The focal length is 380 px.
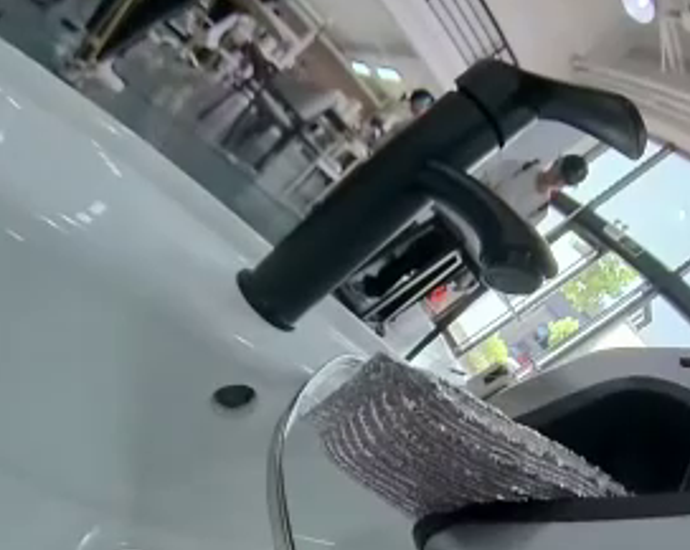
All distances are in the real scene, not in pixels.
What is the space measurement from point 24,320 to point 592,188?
588.5 centimetres

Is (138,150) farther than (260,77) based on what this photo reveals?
No

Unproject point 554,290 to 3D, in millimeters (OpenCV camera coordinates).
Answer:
(2449, 80, 4229)

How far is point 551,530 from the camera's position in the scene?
66 mm

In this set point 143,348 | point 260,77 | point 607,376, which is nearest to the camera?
point 607,376

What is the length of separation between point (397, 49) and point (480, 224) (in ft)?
19.189

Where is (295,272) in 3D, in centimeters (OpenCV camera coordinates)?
(-2.6, -0.2, 20.5)

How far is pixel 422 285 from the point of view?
225.1cm

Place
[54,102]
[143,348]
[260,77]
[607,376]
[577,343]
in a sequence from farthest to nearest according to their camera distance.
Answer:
[577,343], [260,77], [54,102], [143,348], [607,376]

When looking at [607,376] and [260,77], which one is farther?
[260,77]

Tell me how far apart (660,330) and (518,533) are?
14.480ft

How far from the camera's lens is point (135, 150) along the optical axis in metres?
0.209

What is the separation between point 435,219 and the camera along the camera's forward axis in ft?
6.762

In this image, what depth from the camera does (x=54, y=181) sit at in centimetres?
14.9

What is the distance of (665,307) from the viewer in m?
3.281

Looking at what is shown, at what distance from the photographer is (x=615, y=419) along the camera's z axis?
0.101m

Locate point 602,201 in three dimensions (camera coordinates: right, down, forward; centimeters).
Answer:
(327.5, -111.2, 455.3)

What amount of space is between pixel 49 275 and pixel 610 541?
0.184 metres

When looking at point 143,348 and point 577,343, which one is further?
point 577,343

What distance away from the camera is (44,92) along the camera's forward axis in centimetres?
18.0

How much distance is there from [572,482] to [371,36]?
5.871 meters

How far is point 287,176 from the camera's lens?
3.203 meters

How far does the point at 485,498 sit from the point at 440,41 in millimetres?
6168
